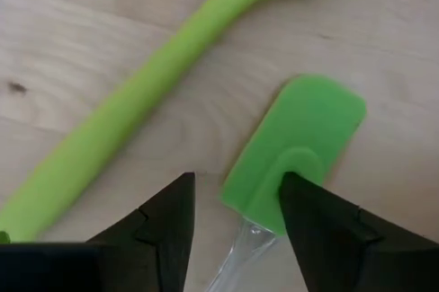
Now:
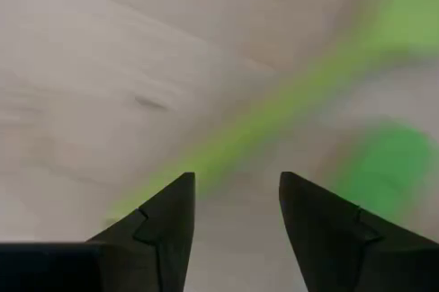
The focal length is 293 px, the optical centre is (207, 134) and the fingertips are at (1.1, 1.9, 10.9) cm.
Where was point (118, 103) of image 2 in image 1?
out of view
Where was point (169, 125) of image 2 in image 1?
[42, 114]
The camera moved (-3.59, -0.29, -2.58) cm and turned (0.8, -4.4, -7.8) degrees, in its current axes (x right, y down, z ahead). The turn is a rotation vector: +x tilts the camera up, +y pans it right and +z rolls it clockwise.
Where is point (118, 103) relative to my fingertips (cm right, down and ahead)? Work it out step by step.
Same point in image 1: out of view, so can't triangulate
Estimated depth ≈ 14.0 cm
Right of the camera = (x - centre x) * depth / focal length = (118 - 207) * 14.0 / 293 = -4.3 cm
Down from the camera = (y - centre y) * depth / focal length = (103 - 134) * 14.0 / 293 = -1.5 cm
From the fingertips = (right, down, depth) - fingertips = (-4.3, -1.5, 14.0) - (1.1, 1.9, 10.9) = (-5.4, -3.4, 3.1) cm
Between the fingers? no
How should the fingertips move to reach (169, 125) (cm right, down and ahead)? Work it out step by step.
Same point in image 1: (42, 114)
Lens distortion: small
With the camera's turn undone = (42, 114) rotated by (-0.8, 4.4, 7.8) degrees = (74, 99)
Parallax in x = 74 - 169 = -95 px
Pixels from centre = 74 - 207 = -133 px
Depth = (focal length * move right - pixels from centre * move ahead) / parallax = (293 * (-3.59) - (-133) * (-2.58)) / (-95) = (-1051.87 - 343.14) / (-95) = -1395.01 / (-95) = 14.7 cm
Right of the camera = (x - centre x) * depth / focal length = (169 - 207) * 14.7 / 293 = -1.9 cm
Down from the camera = (y - centre y) * depth / focal length = (125 - 134) * 14.7 / 293 = -0.5 cm
From the fingertips = (right, down, depth) - fingertips = (-1.9, -0.5, 14.7) - (1.1, 1.9, 10.9) = (-3.0, -2.4, 3.8) cm
Between the fingers? no
